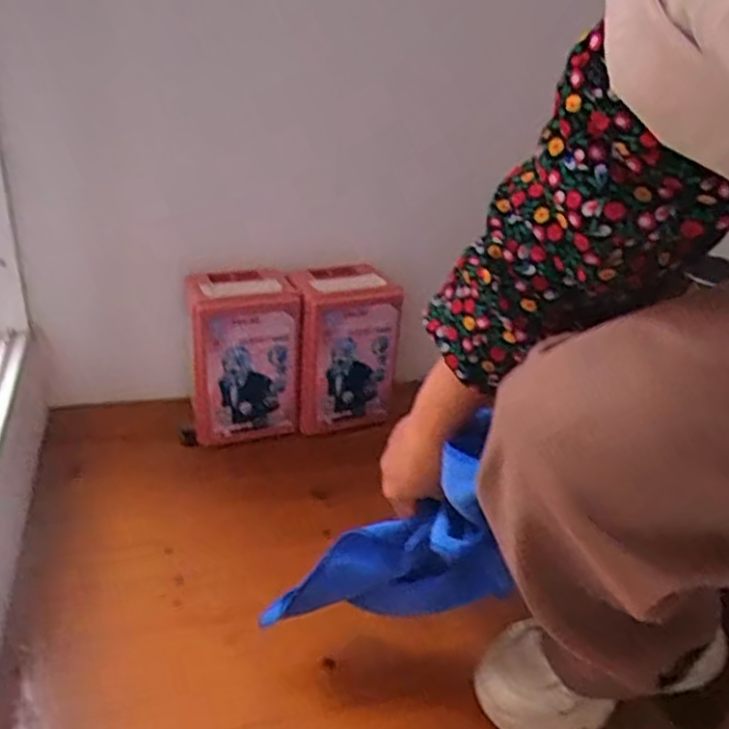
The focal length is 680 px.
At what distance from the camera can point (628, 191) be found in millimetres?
337

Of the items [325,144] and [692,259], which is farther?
[325,144]

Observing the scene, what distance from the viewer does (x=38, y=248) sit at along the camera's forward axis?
87.1 cm

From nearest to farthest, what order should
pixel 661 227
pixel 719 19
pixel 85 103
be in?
pixel 719 19
pixel 661 227
pixel 85 103

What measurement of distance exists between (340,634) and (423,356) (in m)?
0.57

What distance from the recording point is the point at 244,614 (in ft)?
2.31

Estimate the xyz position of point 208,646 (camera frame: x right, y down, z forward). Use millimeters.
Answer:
(-154, 278, 675)

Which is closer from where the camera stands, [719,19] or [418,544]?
[719,19]

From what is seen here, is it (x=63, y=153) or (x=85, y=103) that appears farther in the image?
(x=63, y=153)

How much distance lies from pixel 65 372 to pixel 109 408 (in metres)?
0.08

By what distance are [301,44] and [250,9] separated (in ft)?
0.30

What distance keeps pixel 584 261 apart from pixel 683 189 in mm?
59

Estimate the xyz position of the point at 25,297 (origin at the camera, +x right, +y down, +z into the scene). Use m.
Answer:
(-0.455, -0.090, 0.919)

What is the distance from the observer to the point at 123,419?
3.333 ft

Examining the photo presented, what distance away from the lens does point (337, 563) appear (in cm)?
58.0

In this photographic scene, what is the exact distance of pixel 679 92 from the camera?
0.28 m

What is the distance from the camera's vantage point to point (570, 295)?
15.82 inches

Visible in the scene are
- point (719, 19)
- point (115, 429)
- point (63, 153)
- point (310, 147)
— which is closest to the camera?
point (719, 19)

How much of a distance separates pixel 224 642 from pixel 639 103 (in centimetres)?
60.5

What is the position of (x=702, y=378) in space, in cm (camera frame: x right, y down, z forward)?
(15.5, 0.6, 31.4)

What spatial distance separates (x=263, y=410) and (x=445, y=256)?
0.35 meters

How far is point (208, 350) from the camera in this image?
2.841ft

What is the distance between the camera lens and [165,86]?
42.6 centimetres
